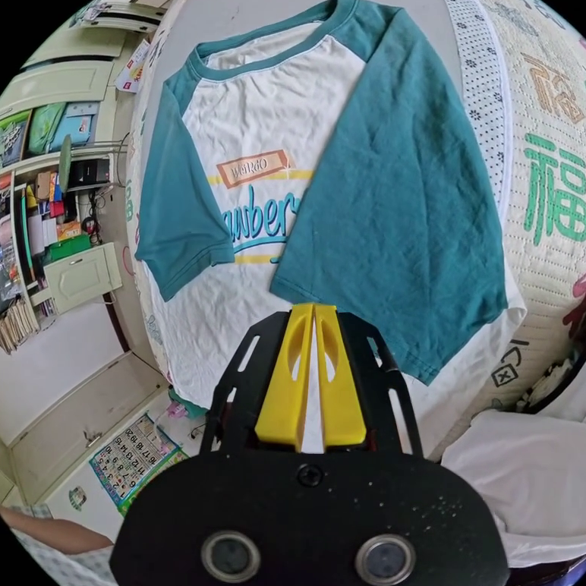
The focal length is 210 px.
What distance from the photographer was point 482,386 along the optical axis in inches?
6.82

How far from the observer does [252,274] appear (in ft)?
0.823

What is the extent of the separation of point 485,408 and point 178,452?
1785 millimetres

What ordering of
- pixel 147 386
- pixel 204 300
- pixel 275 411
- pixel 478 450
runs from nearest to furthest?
pixel 275 411 → pixel 478 450 → pixel 204 300 → pixel 147 386

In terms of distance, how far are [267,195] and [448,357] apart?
0.252 meters

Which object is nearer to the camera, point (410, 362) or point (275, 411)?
point (275, 411)

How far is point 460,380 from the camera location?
0.184m

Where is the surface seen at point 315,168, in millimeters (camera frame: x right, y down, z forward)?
(18, -115, 180)

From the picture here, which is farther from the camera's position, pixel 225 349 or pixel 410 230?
pixel 225 349

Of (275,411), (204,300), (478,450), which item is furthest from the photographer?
(204,300)

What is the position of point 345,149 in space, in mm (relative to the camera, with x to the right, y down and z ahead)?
(42, -126, 159)

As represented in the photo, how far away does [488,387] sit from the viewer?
0.557 ft

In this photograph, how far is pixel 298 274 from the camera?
220mm

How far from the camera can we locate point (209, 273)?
0.928 ft

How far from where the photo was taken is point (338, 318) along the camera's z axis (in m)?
0.101

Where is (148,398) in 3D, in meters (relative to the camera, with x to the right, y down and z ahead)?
(-1.366, 0.924, 1.583)

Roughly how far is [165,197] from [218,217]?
4.50 inches

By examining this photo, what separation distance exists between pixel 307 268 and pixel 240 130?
173 mm

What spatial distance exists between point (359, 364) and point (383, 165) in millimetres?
161

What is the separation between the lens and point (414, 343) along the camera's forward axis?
0.186 m

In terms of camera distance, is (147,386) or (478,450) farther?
(147,386)

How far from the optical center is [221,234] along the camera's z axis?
244mm

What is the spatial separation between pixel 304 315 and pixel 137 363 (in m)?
2.693
